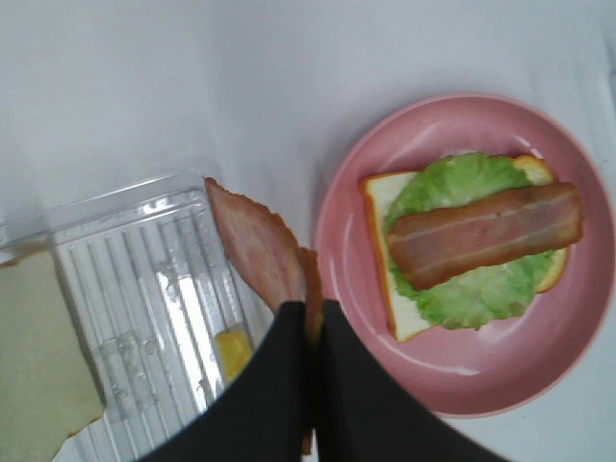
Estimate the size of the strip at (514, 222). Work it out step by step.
Physical size ≈ 13.3 cm
Edge pixels: (394, 259), (580, 202)
Apparent size = √((580 − 394)² + (259 − 202)²) = 195 px
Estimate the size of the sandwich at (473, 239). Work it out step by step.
Physical size ≈ 14.1 cm
Edge pixels: (375, 260), (582, 218)
Apparent size = √((582 − 375)² + (260 − 218)²) = 211 px
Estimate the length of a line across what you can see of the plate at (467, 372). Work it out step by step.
Physical size ≈ 20.7 cm
Edge pixels: (376, 126), (572, 366)
Apparent size = √((572 − 376)² + (366 − 126)²) = 310 px
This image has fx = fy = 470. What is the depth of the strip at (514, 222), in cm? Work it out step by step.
Distance = focal length × physical size / apparent size = 470 × 13.3 / 195 = 32.1 cm
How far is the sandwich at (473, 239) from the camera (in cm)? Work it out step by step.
Distance = focal length × physical size / apparent size = 470 × 14.1 / 211 = 31.4 cm
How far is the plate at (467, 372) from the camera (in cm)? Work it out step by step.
Distance = focal length × physical size / apparent size = 470 × 20.7 / 310 = 31.4 cm
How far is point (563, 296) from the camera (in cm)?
33.9
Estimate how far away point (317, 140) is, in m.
0.327
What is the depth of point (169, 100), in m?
0.313
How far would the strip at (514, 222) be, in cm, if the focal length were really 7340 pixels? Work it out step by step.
Distance = focal length × physical size / apparent size = 7340 × 13.3 / 195 = 500.6 cm
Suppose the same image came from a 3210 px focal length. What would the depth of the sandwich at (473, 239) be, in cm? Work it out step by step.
Distance = focal length × physical size / apparent size = 3210 × 14.1 / 211 = 214.5 cm
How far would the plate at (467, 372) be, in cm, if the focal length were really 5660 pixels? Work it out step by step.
Distance = focal length × physical size / apparent size = 5660 × 20.7 / 310 = 377.9 cm
